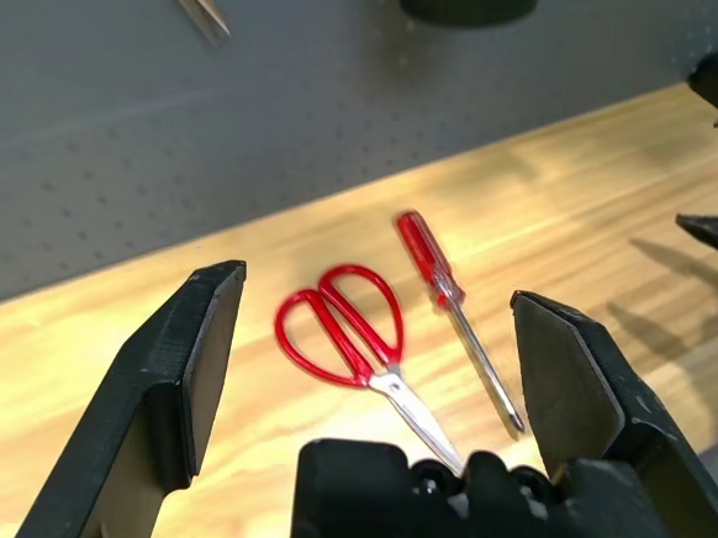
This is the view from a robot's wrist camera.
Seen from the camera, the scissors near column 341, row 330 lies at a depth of 33.7 centimetres.
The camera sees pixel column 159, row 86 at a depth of 26.9 centimetres.
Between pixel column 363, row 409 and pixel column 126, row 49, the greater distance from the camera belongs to pixel column 363, row 409.
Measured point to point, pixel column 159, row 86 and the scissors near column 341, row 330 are 18.7 centimetres apart.
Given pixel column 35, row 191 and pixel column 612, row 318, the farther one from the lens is pixel column 612, row 318.
